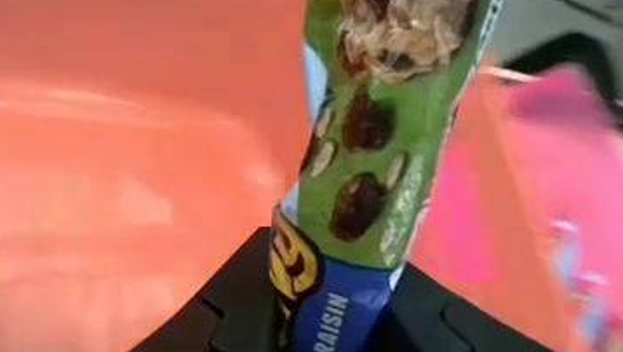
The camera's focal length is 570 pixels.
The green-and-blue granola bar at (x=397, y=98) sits 61mm from the camera.
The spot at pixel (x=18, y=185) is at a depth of 196mm.
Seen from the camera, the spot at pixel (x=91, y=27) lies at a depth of 175mm.
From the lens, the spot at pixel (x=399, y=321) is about 71mm away.
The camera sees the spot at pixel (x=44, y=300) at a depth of 190mm.
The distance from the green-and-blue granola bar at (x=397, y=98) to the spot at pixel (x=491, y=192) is 164mm.
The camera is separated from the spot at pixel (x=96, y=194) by 216mm.
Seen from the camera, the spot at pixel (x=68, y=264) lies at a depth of 200mm.
